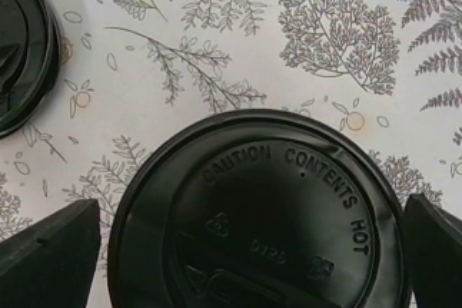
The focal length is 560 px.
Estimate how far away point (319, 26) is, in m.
0.29
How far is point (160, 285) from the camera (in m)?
0.16
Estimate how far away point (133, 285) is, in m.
0.16
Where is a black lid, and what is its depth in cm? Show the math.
Location: (261, 288)
Edges: (108, 285), (399, 246)
Size in pixels = sqrt((399 - 108)**2 + (285 - 246)**2) = 294 px
Actual size ~ 8.2 cm
Depth = focal length * actual size / size in pixels = 560 * 8.2 / 294 = 15.6 cm
